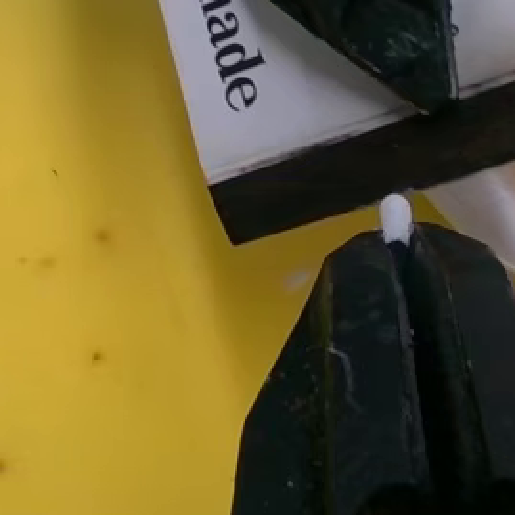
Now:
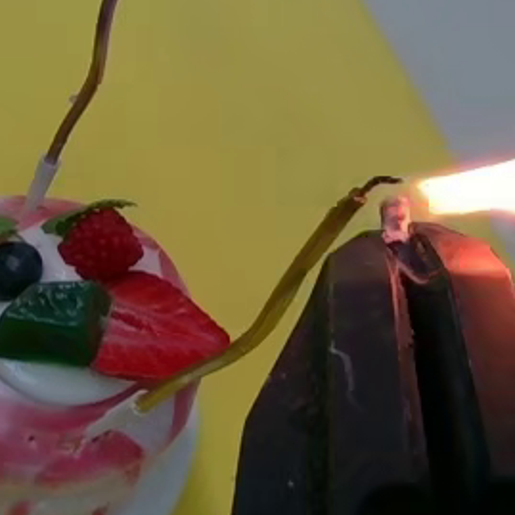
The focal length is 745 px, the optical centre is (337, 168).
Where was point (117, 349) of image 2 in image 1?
out of view
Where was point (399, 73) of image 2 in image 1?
out of view
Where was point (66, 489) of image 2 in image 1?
out of view
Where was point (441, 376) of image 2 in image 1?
on the gripper
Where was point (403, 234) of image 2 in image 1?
on the gripper
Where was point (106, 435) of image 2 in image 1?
out of view
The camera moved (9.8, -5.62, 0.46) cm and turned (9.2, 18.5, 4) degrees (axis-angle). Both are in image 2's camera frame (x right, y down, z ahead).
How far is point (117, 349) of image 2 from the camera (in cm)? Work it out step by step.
Same point in image 1: out of view, so can't triangulate
Estimated depth ≈ 17.7 cm
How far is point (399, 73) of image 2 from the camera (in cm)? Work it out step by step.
Same point in image 1: out of view, so can't triangulate
Estimated depth ≈ 50.0 cm
